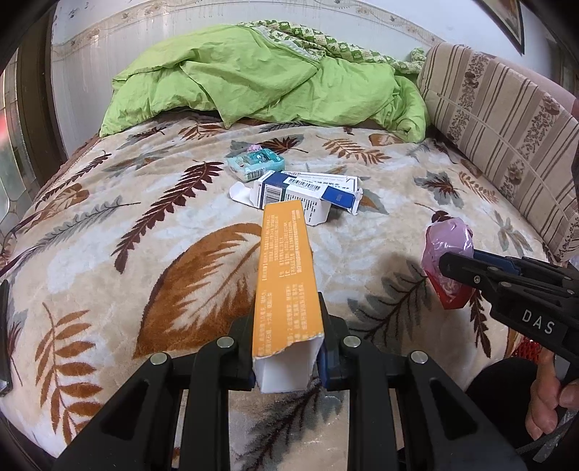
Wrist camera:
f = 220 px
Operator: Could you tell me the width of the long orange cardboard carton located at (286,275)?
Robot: 2 cm
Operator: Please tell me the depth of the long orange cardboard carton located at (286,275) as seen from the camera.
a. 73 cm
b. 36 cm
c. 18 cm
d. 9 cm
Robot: d
